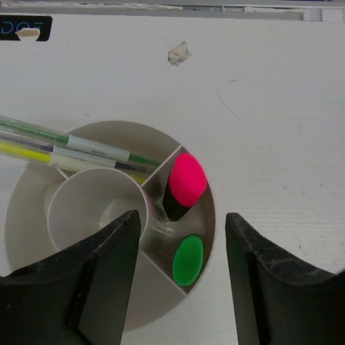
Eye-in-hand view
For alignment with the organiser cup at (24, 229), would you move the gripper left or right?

Left

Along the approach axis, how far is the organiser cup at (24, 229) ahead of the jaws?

3 cm

